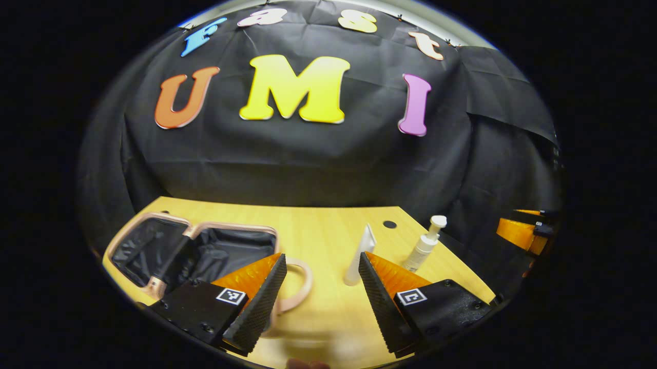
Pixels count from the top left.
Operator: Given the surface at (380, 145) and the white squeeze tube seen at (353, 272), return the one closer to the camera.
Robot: The white squeeze tube seen at (353, 272).
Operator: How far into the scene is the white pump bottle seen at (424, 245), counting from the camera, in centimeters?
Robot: 25.2 cm.
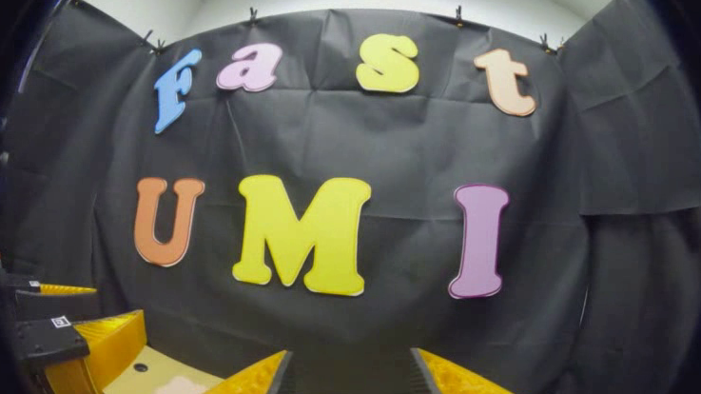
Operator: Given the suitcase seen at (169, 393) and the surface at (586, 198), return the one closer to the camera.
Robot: The suitcase seen at (169, 393).
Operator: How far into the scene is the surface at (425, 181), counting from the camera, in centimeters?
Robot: 76.9 cm.
